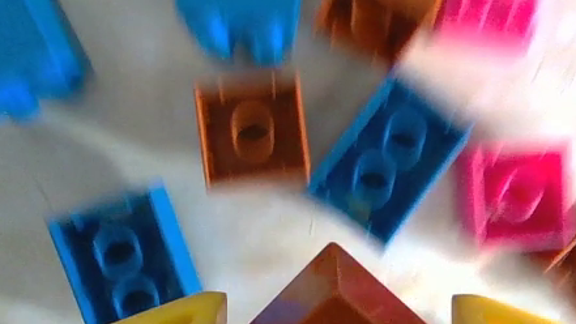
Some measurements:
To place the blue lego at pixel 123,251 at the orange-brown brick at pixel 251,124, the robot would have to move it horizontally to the right in the image.
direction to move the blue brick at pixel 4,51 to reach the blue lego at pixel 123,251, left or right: right
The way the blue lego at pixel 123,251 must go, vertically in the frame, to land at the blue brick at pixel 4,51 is up.
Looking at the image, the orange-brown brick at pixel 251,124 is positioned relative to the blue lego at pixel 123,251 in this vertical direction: up.
